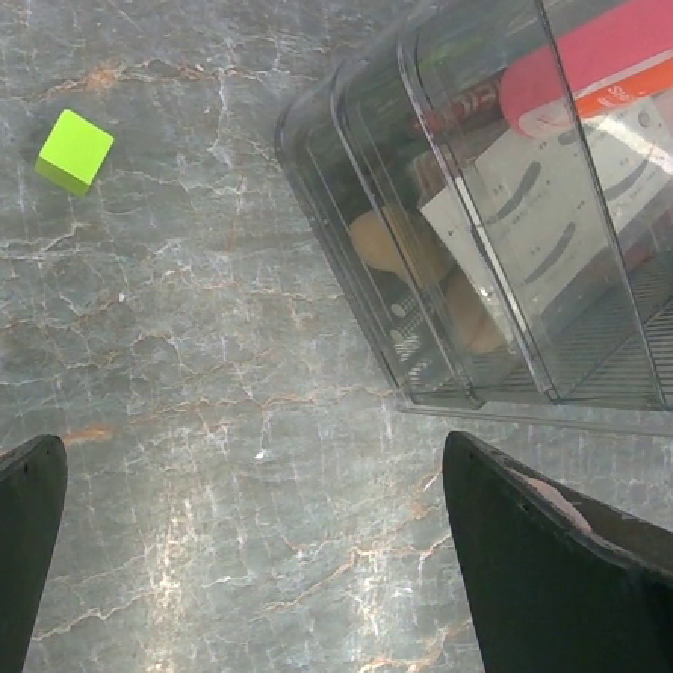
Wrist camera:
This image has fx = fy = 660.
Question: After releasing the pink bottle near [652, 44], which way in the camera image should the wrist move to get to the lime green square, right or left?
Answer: left

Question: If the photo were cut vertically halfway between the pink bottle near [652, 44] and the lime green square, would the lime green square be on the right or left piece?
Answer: left

